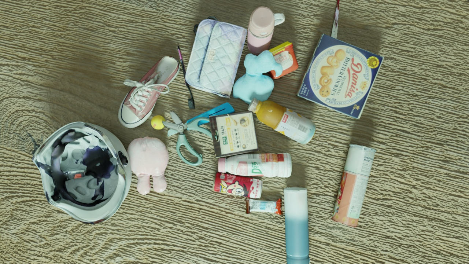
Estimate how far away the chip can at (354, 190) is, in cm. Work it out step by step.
Edges: (362, 145), (343, 223)
True size across the view ≈ 21.7 cm
Size in the image = √((362 - 343)² + (223 - 145)²) = 80 px
Focal length ≈ 340 px
Depth = focal length · true size / size in the image = 340 · 21.7 / 80 = 92.2 cm
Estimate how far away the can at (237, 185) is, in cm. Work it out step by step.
Edges: (214, 181), (261, 190)
True size across the view ≈ 13.2 cm
Size in the image = √((261 - 214)² + (190 - 181)²) = 48 px
Depth = focal length · true size / size in the image = 340 · 13.2 / 48 = 93.5 cm
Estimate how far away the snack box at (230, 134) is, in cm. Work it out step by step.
Edges: (212, 137), (255, 130)
True size across the view ≈ 12.0 cm
Size in the image = √((255 - 212)² + (137 - 130)²) = 44 px
Depth = focal length · true size / size in the image = 340 · 12.0 / 44 = 92.7 cm
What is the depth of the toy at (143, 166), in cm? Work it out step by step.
Edges: (145, 136), (145, 194)
True size across the view ≈ 16.2 cm
Size in the image = 194 - 136 = 58 px
Depth = focal length · true size / size in the image = 340 · 16.2 / 58 = 95.0 cm
